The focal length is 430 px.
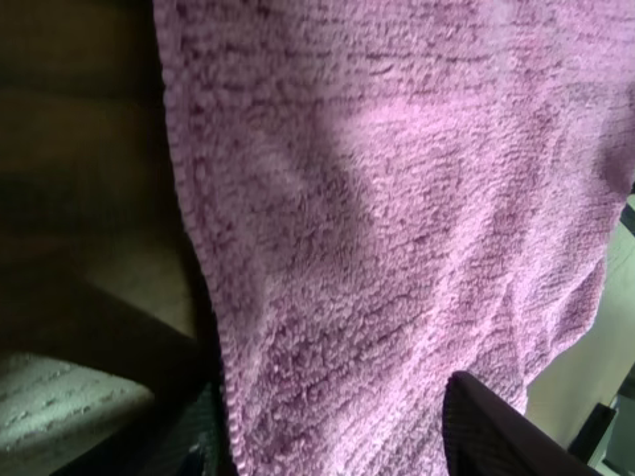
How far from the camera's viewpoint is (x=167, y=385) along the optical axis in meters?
0.090

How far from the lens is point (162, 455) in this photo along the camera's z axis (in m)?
0.066

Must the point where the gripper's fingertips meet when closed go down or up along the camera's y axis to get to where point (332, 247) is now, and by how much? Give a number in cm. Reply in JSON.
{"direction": "up", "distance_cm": 3.1}

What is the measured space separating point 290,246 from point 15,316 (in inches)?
2.00

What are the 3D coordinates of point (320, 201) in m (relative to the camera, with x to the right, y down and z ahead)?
(0.001, -0.008, 0.098)

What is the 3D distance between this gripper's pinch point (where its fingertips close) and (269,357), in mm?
14

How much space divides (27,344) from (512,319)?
0.181m

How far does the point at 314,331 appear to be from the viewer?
0.339 ft

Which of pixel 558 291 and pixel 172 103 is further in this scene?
pixel 558 291

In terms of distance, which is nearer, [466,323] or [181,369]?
[181,369]

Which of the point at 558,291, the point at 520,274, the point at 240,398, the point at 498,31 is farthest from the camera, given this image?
the point at 558,291

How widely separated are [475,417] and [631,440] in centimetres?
361.3

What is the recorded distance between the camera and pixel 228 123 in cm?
7.6

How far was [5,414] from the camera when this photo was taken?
0.070 m

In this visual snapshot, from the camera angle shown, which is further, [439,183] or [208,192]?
[439,183]

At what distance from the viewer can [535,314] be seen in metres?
0.213

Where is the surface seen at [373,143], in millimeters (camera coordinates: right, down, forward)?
(14, -23, 104)

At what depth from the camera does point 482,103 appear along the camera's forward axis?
0.132 metres

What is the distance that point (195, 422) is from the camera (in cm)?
8.0

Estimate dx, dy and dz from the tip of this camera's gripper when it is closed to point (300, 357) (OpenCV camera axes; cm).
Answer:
(-0.5, -0.6, 0.6)

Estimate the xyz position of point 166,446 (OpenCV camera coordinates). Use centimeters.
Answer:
(-2.4, 3.3, 6.8)

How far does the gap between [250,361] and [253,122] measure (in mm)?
49

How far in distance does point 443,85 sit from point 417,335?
74mm

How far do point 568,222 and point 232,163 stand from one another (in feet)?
0.671

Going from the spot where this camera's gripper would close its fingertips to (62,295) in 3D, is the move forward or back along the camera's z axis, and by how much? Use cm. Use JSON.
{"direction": "back", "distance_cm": 2.4}

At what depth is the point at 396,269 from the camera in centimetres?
12.0

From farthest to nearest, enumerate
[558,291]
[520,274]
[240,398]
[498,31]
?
1. [558,291]
2. [520,274]
3. [498,31]
4. [240,398]
